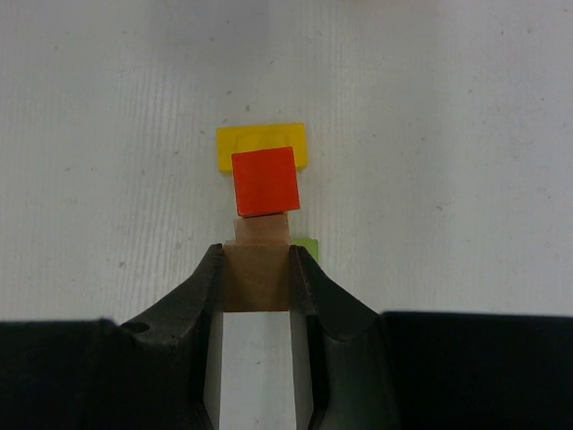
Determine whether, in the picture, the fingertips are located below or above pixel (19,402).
Above.

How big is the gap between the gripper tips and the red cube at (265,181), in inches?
About 1.0 inches.

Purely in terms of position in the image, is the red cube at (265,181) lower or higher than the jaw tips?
Higher.

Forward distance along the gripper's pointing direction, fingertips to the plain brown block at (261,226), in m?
About 0.007 metres.

